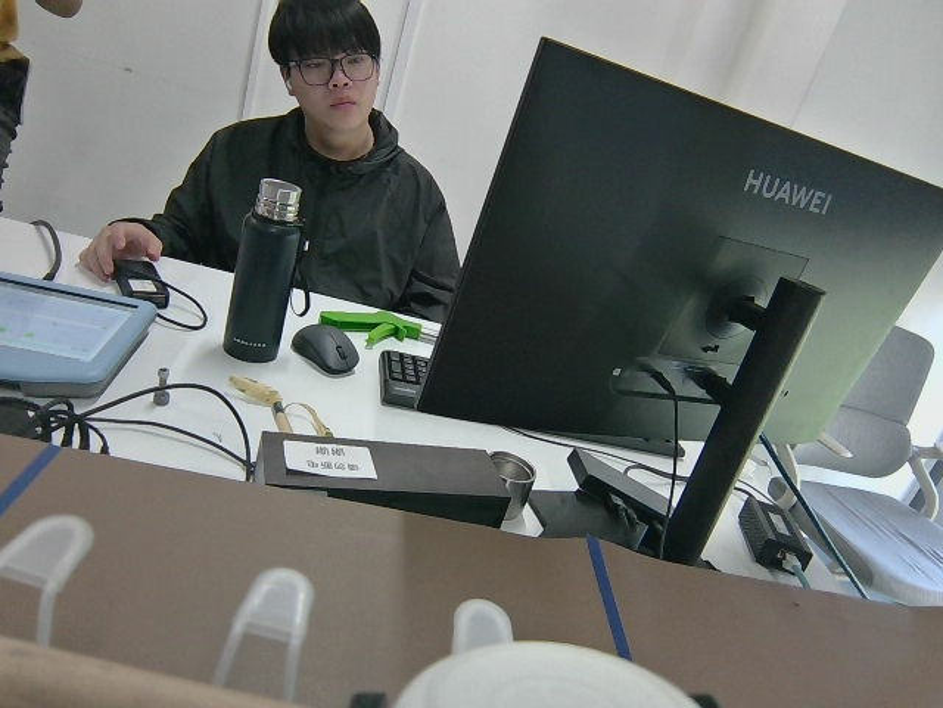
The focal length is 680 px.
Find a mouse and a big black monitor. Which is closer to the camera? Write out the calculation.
Mouse: pixel (321, 345), depth ≈ 91.9 cm
Big black monitor: pixel (646, 205), depth ≈ 55.3 cm
Compare the depths: 55.3 < 91.9
Closer: big black monitor
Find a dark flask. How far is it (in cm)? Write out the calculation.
Pixel: (270, 239)
Edges: (249, 360), (280, 181)
Size in pixels = √((280 - 249)² + (360 - 181)²) = 182 px
Actual size ≈ 22.8 cm
Distance = focal length × actual size / size in pixels = 680 × 22.8 / 182 = 85.2 cm
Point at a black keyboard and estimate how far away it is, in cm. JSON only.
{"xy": [404, 369], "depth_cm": 94.3}
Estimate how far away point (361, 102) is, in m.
1.173
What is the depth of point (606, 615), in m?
0.475
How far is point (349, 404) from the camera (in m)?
0.848
